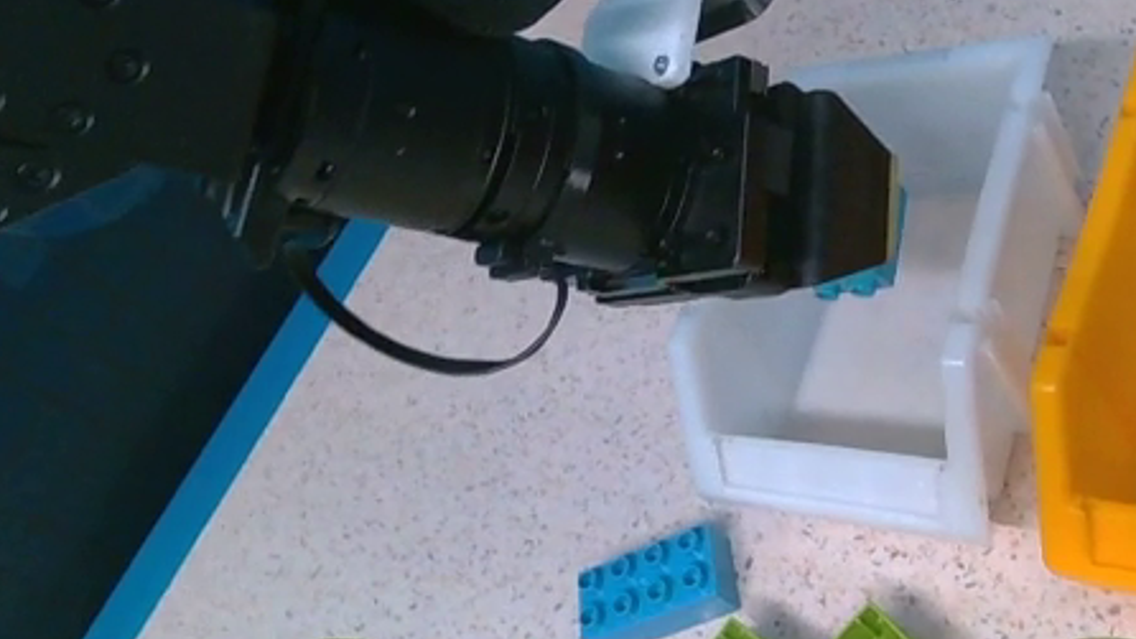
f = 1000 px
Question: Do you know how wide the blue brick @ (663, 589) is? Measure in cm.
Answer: 3.5

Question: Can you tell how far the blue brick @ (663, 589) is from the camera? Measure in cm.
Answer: 38.6

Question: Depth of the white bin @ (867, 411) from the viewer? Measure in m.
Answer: 0.411

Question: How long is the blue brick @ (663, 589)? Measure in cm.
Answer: 6.5

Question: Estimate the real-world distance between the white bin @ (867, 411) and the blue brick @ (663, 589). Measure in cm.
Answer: 10.9

